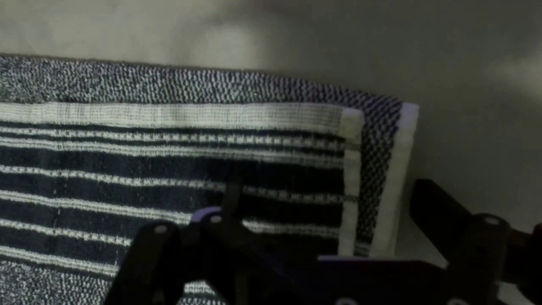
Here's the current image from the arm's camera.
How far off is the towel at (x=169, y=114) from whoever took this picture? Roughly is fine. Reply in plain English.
From the viewpoint of this photo, the towel at (x=169, y=114) is 18 cm away.

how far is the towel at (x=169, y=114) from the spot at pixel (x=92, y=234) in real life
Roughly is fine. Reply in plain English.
The 3D distance between the spot at pixel (x=92, y=234) and the towel at (x=169, y=114) comes to 9 cm.

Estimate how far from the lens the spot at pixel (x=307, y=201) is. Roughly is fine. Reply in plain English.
From where the picture was taken, the spot at pixel (x=307, y=201) is about 16 cm away.

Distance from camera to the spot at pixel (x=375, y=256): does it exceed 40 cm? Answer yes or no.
No

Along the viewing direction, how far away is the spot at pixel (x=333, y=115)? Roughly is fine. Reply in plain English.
Looking through the camera, the spot at pixel (x=333, y=115) is about 14 cm away.

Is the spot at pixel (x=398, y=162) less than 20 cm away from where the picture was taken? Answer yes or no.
Yes

